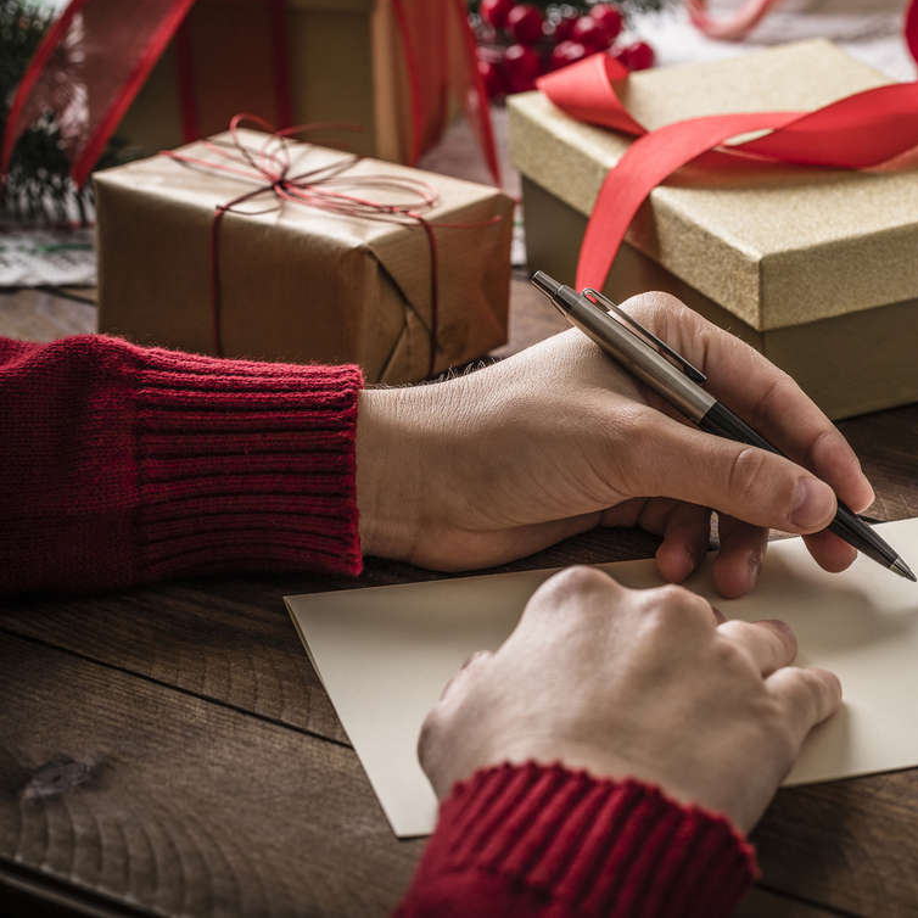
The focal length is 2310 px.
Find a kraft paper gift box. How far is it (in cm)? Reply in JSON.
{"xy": [829, 238], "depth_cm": 66.1}
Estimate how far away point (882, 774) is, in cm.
53.7
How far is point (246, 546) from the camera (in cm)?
59.7
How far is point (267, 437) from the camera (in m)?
0.595
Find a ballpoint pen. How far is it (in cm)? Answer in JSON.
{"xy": [687, 393], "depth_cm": 60.1}
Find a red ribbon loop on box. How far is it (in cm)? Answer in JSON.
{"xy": [788, 140], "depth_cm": 70.3}
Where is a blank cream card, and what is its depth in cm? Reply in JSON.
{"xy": [843, 623], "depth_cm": 58.4}
